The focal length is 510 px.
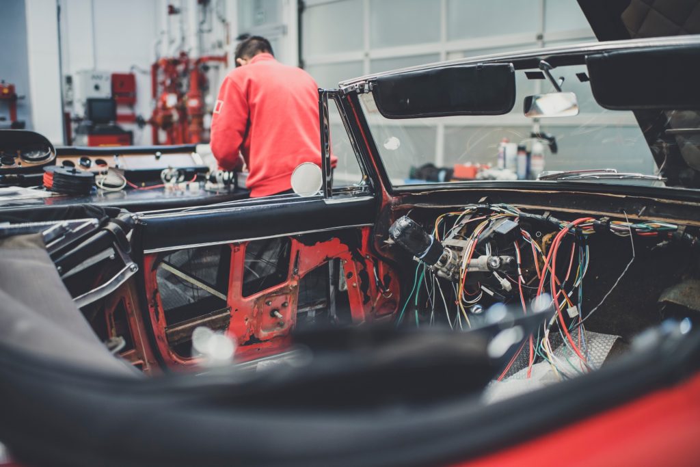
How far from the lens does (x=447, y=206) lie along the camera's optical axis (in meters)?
2.48

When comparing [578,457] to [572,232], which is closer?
[578,457]

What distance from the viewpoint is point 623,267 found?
216 centimetres

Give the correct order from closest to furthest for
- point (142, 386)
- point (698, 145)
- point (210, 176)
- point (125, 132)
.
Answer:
point (142, 386)
point (698, 145)
point (210, 176)
point (125, 132)

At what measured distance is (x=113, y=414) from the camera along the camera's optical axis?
2.06ft

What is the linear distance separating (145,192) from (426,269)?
7.22ft

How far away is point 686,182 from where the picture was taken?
2070 millimetres

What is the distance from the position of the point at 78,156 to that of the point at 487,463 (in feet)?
13.9

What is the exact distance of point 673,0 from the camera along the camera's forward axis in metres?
2.29

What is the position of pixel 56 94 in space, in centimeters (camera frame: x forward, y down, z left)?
(893, -243, 512)

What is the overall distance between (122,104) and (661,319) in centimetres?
1080

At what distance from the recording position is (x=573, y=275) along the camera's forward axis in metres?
2.25

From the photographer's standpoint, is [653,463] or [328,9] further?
[328,9]

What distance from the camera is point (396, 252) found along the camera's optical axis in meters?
2.49

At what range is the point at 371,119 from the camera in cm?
246

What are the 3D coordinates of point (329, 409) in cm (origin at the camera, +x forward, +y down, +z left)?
(71, 24, 3)

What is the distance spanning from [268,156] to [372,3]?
5.10 meters

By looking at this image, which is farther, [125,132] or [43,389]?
[125,132]

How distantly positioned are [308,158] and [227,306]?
131cm

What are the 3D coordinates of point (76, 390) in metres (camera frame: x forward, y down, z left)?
(0.65, 0.20, 0.35)

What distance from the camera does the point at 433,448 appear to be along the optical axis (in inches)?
24.5

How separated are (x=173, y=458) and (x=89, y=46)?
37.1 feet

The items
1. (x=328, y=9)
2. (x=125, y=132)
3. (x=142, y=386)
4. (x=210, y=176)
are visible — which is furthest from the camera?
(x=125, y=132)
